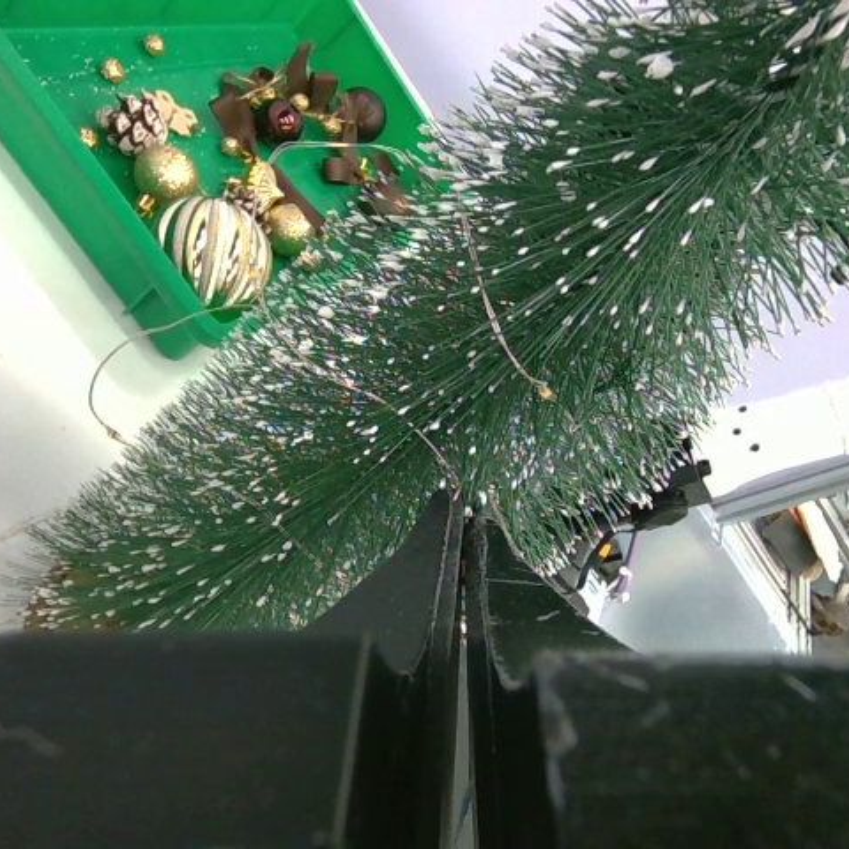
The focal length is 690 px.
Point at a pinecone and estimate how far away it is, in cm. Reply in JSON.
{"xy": [135, 128], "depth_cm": 42.0}
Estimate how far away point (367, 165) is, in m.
0.617
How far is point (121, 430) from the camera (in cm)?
37.5
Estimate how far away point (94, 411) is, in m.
0.368
